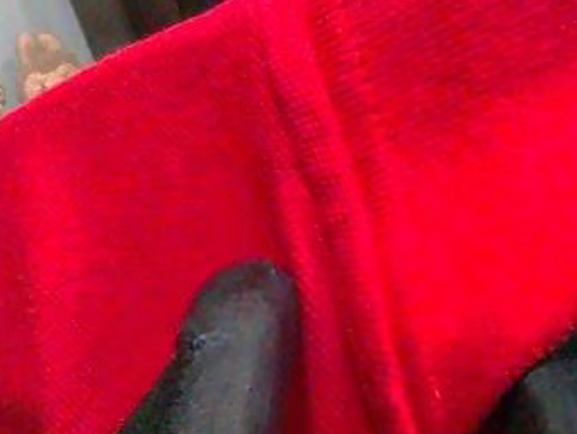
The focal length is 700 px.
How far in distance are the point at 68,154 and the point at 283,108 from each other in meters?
0.047

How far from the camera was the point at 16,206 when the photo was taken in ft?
0.413

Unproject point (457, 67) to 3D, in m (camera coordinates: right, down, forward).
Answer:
(0.020, -0.018, 0.083)

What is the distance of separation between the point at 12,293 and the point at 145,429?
72 mm

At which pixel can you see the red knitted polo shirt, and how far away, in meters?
(341, 210), 0.087 meters

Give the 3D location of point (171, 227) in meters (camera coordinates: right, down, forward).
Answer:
(-0.019, 0.002, 0.113)

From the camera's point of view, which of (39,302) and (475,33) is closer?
(475,33)

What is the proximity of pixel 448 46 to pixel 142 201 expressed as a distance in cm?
5.7

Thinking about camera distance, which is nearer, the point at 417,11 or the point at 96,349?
the point at 417,11

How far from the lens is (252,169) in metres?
0.100

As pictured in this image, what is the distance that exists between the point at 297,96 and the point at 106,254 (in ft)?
0.156

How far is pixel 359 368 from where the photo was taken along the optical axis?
84mm

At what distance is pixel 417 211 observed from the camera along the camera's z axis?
0.084 meters

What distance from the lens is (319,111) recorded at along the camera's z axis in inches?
3.52

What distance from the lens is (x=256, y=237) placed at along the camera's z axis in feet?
0.330

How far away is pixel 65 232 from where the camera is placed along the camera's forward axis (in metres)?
0.122

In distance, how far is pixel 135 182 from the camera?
0.116 metres
